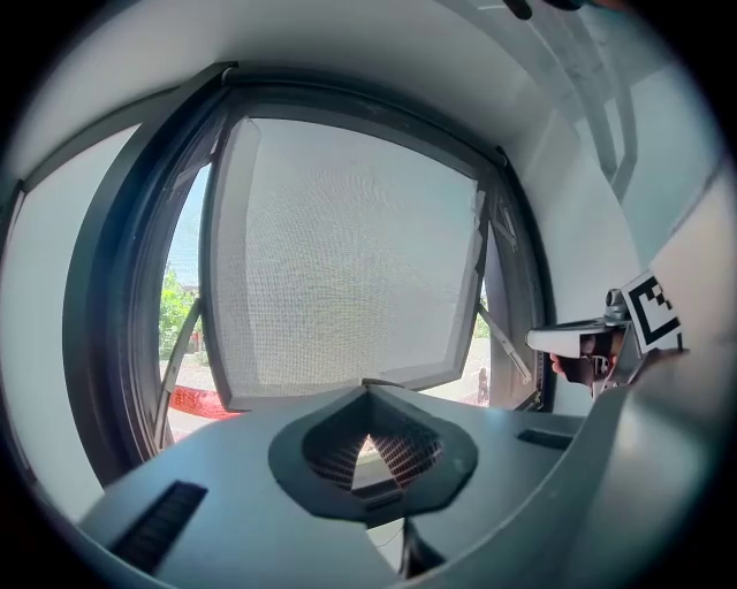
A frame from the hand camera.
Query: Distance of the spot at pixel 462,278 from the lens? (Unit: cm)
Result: 55.2 centimeters
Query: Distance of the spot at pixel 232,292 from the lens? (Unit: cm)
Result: 33.9 centimeters
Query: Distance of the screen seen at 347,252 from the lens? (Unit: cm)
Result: 41.7 centimeters
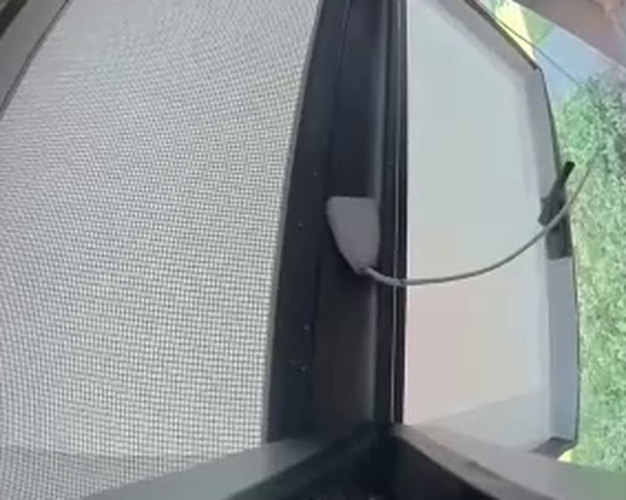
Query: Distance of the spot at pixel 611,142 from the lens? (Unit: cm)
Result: 294.6 centimeters
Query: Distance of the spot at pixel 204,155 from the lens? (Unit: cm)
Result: 27.4 centimeters
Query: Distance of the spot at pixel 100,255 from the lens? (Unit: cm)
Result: 22.6 centimeters
